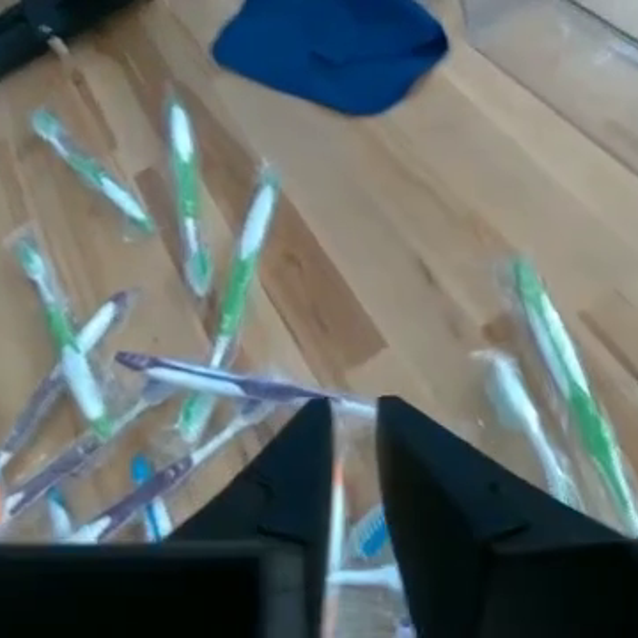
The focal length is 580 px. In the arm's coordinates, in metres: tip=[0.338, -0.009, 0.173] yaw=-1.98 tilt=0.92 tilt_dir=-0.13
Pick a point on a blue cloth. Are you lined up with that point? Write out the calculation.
Blue cloth: at (339, 43)
Going straight down, the gripper lands at: (465, 543)
Error right in the picture ~ -0.047 m
Error up in the picture ~ 0.348 m
Picture right, in the arm's axes = (cos(yaw), sin(yaw)) = (cos(-1.98), sin(-1.98)) = (-0.398, -0.917)
Picture up, in the arm's axes = (-sin(yaw), cos(yaw)) = (0.917, -0.398)
Move = error right * picture right + error up * picture up = -0.047 * (-0.398, -0.917) + 0.348 * (0.917, -0.398) = (0.338, -0.095) m
Target = tip + move = (0.338, -0.009) + (0.338, -0.095) = (0.676, -0.104) m
Length of the move = sqrt(0.338**2 + (-0.095)**2) = 0.351 m
Lined up (within 0.02 m)? 0.351 >= 0.02, so no
